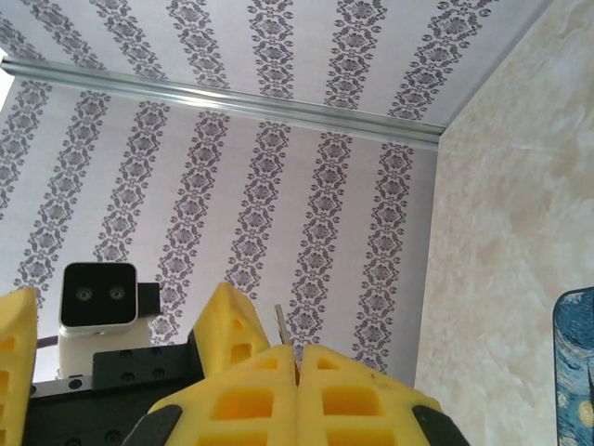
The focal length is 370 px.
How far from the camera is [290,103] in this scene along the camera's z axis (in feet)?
2.522

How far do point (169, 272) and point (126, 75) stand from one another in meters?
0.439

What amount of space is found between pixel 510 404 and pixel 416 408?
14.59 inches

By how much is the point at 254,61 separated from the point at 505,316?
1.882 feet

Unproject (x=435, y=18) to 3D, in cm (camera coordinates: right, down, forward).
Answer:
(19.2, -28.9, 50.1)

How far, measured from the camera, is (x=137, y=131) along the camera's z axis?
2.576ft

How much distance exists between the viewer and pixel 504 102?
0.470 metres

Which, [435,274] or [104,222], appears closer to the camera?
[435,274]

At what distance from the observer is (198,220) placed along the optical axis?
74.1 cm

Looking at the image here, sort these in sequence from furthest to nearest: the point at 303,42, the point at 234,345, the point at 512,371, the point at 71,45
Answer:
1. the point at 71,45
2. the point at 303,42
3. the point at 512,371
4. the point at 234,345

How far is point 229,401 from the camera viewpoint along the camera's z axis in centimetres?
7.1

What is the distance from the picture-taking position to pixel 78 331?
21.2 centimetres

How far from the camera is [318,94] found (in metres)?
0.731

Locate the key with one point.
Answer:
(280, 327)

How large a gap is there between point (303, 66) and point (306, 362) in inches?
25.87

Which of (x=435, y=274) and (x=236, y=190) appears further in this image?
(x=236, y=190)

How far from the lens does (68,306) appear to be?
21.2cm

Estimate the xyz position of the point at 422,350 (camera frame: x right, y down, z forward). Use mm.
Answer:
(210, 207, 609)
